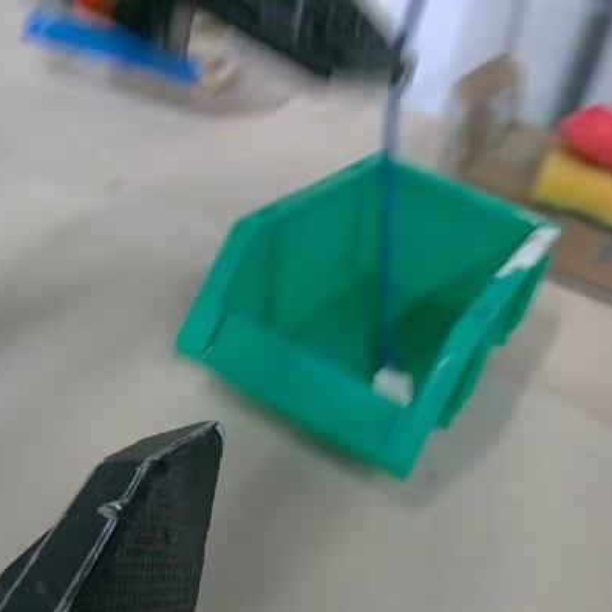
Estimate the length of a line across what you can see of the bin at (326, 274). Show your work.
True span ≈ 13.0 cm
Edges: (233, 227), (487, 356)
Span in the image = √((487 - 233)² + (356 - 227)²) = 285 px
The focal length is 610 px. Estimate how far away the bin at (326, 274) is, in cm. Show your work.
Distance from the camera = focal length · true span / span in the image = 610 · 13.0 / 285 = 27.8 cm
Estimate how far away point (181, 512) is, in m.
0.08
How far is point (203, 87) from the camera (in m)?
0.54
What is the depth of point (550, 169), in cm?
44.8
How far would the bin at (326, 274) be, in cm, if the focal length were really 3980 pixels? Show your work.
Distance from the camera = focal length · true span / span in the image = 3980 · 13.0 / 285 = 181.5 cm
